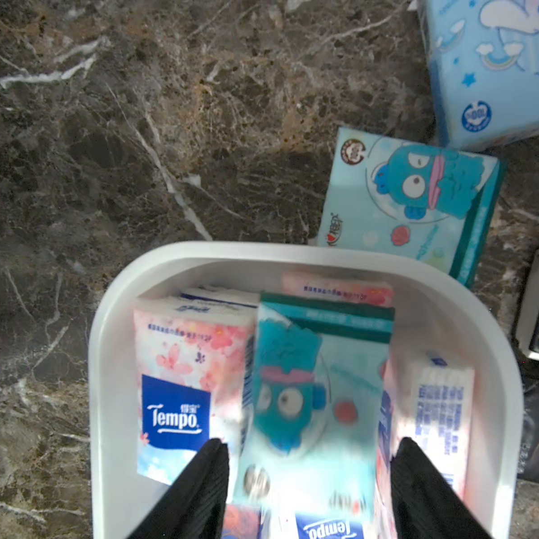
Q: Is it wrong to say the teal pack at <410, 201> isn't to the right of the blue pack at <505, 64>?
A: No
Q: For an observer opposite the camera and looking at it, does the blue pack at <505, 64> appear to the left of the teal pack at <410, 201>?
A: Yes
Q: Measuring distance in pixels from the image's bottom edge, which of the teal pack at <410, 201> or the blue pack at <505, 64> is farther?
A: The blue pack
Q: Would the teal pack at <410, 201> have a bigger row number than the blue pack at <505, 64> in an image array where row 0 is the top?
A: Yes
